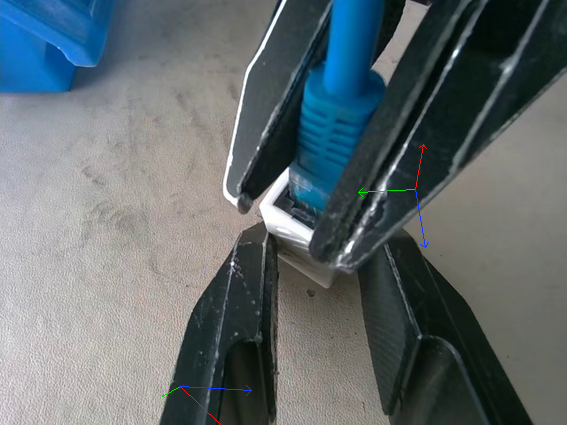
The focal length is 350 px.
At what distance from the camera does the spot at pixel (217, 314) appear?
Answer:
65 millimeters
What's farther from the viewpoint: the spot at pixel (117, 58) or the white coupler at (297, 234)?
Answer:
The spot at pixel (117, 58)
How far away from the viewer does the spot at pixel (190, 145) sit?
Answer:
116 millimeters
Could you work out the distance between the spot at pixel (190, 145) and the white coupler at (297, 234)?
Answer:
52 millimeters
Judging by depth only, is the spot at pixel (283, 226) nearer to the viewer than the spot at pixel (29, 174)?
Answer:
Yes
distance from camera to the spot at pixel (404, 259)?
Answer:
77 millimeters
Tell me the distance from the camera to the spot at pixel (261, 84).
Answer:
54 millimeters
